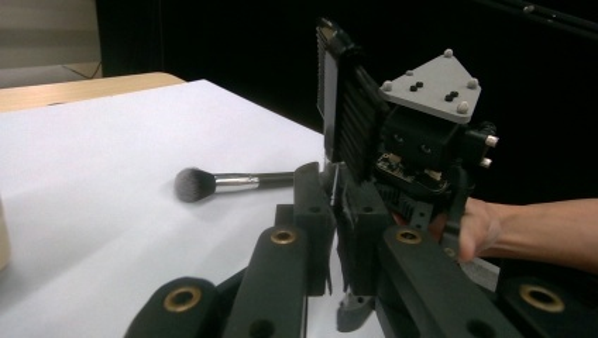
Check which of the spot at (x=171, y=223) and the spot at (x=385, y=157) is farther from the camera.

The spot at (x=171, y=223).

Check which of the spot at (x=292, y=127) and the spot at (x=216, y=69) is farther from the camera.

The spot at (x=216, y=69).

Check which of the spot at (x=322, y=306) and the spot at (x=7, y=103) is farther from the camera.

The spot at (x=7, y=103).

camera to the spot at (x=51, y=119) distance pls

34.4 cm.

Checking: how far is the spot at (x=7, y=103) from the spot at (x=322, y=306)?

44.7 cm.

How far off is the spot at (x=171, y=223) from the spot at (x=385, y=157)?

19.2 cm.

